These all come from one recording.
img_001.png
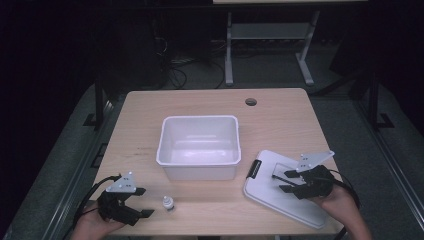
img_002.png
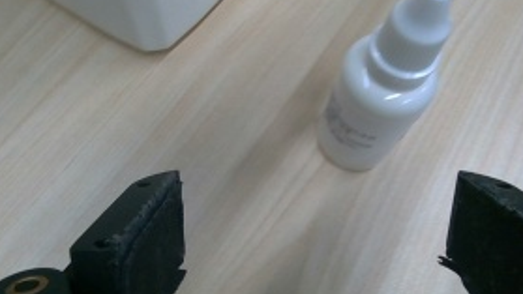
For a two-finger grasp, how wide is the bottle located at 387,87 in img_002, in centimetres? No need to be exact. 3 cm or so.
